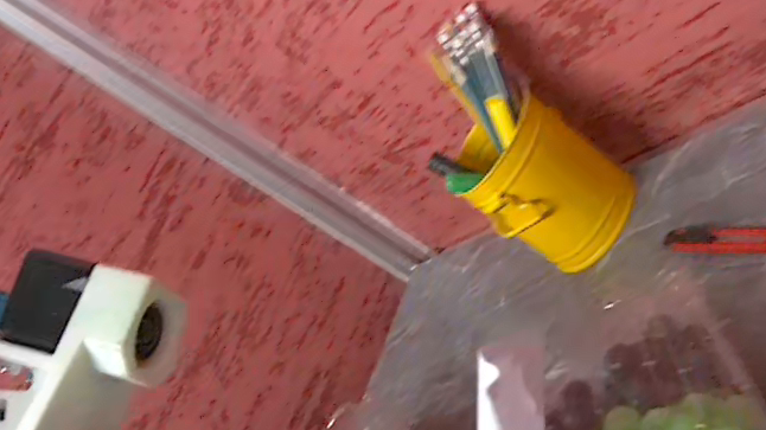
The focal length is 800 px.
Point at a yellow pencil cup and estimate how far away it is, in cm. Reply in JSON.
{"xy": [555, 196], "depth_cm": 59.8}
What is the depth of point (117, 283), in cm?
25.5
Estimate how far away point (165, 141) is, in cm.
86.5
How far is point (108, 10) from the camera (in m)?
0.773
